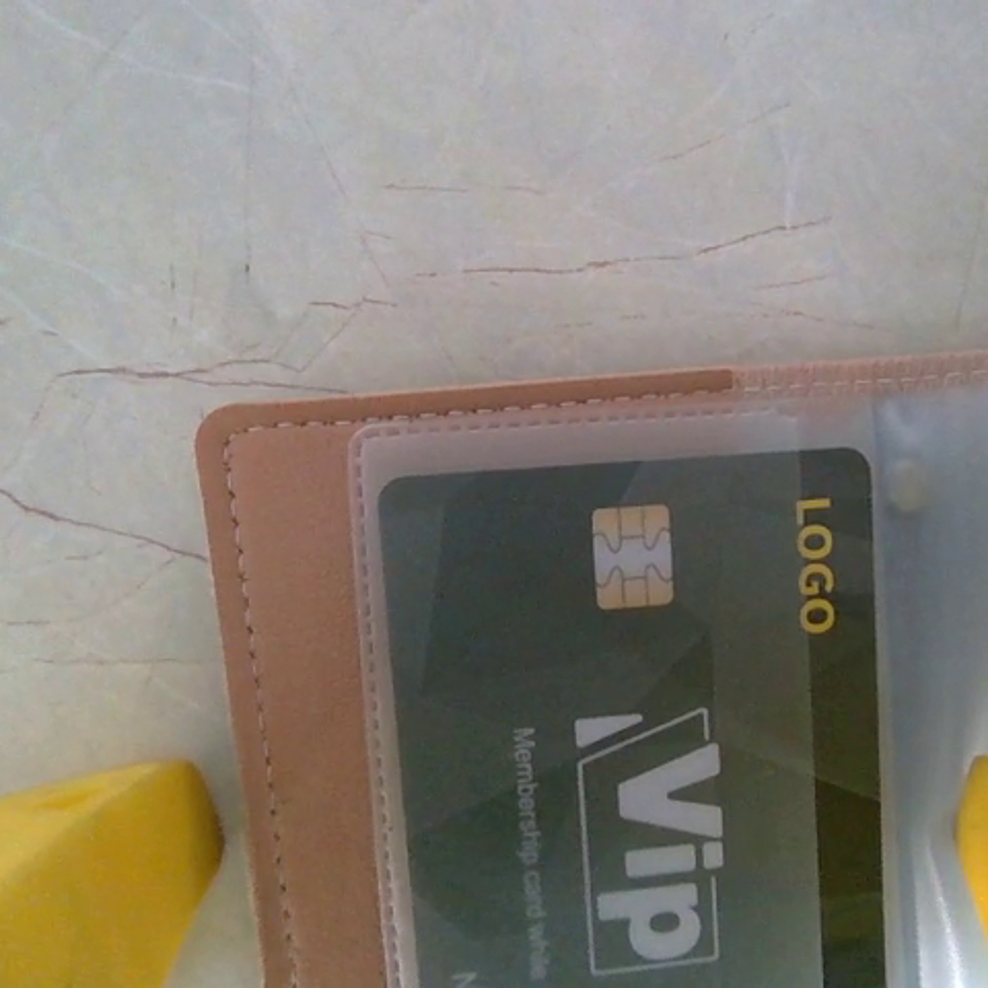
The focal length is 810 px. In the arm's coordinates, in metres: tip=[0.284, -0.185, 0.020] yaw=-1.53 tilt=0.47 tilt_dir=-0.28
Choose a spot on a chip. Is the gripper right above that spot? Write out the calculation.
Chip: pixel (632, 560)
Where the gripper would land: (579, 802)
Gap right in the image ≈ 0.005 m
Gap up in the image ≈ 0.029 m
Image right, in the arm's axes = (cos(yaw), sin(yaw)) = (cos(-1.53), sin(-1.53)) = (0.041, -0.999)
Image up, in the arm's axes = (-sin(yaw), cos(yaw)) = (0.999, 0.041)
Move = gap right × image right + gap up × image up = 0.005 × (0.041, -0.999) + 0.029 × (0.999, 0.041) = (0.029, -0.004) m
New position = tip + move = (0.284, -0.185) + (0.029, -0.004) = (0.313, -0.189) m
Distance to move = √(0.029² + (-0.004)²) = 0.029 m
Lined up (within 0.02 m)? 0.029 ≥ 0.02, so no
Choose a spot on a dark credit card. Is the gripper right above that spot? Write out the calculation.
Dark credit card: pixel (626, 700)
Where the gripper would land: (579, 802)
Gap right in the image ≈ 0.005 m
Gap up in the image ≈ 0.013 m
Image right, in the arm's axes = (cos(yaw), sin(yaw)) = (cos(-1.53), sin(-1.53)) = (0.041, -0.999)
Image up, in the arm's axes = (-sin(yaw), cos(yaw)) = (0.999, 0.041)
Move = gap right × image right + gap up × image up = 0.005 × (0.041, -0.999) + 0.013 × (0.999, 0.041) = (0.013, -0.004) m
New position = tip + move = (0.284, -0.185) + (0.013, -0.004) = (0.297, -0.189) m
Distance to move = √(0.013² + (-0.004)²) = 0.014 m
Lined up (within 0.02 m)? 0.014 < 0.02, so yes
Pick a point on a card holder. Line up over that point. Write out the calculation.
Card holder: pixel (287, 680)
Where the gripper would land: (579, 802)
Gap right in the image ≈ -0.033 m
Gap up in the image ≈ 0.014 m
Image right, in the arm's axes = (cos(yaw), sin(yaw)) = (cos(-1.53), sin(-1.53)) = (0.041, -0.999)
Image up, in the arm's axes = (-sin(yaw), cos(yaw)) = (0.999, 0.041)
Move = gap right × image right + gap up × image up = -0.033 × (0.041, -0.999) + 0.014 × (0.999, 0.041) = (0.013, 0.034) m
New position = tip + move = (0.284, -0.185) + (0.013, 0.034) = (0.297, -0.151) m
Distance to move = √(0.013² + 0.034²) = 0.036 m
Lined up before the move (within 0.02 m)? 0.036 ≥ 0.02, so no
